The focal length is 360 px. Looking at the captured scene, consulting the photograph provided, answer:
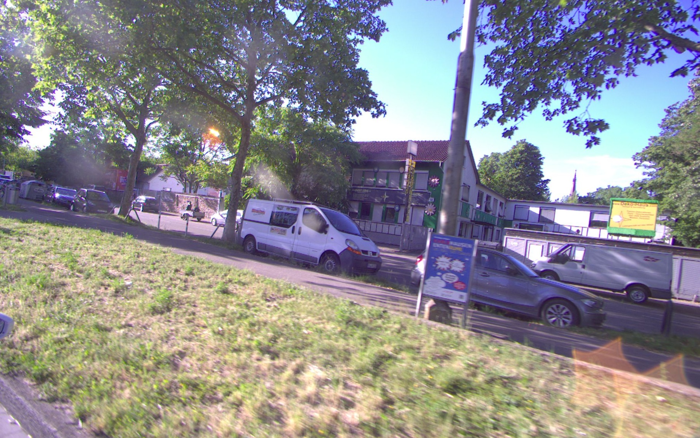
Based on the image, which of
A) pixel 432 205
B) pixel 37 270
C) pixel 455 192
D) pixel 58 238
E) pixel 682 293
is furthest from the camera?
pixel 432 205

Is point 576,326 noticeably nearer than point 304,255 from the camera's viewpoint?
Yes

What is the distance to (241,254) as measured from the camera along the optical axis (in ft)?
38.5

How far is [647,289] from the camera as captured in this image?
13.5m

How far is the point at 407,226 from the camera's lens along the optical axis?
80.3ft

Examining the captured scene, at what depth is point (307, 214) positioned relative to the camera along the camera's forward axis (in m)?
11.0

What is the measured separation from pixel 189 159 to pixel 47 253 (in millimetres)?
33146

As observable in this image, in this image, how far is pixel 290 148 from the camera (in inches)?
1055

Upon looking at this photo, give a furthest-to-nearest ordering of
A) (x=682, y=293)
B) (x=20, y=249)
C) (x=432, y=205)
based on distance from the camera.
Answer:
(x=432, y=205), (x=682, y=293), (x=20, y=249)

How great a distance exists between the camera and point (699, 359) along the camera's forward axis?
5485 mm

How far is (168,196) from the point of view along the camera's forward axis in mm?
40914

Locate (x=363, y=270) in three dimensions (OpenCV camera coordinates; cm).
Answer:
(33, 112, 1009)

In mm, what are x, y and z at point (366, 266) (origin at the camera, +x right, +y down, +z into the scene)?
(409, 1013, 10126)

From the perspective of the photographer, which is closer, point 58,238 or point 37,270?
point 37,270

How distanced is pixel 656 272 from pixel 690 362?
33.0 feet

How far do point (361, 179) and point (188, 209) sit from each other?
15.9 metres

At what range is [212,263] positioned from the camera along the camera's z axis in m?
8.17

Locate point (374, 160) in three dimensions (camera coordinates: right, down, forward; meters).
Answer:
(1.98, -5.74, 31.23)

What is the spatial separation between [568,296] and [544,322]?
1.27 metres

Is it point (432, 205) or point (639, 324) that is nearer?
point (639, 324)

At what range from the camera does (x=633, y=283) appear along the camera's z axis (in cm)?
1357

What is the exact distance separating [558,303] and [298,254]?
6.79 metres

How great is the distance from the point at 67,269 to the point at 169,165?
130 feet
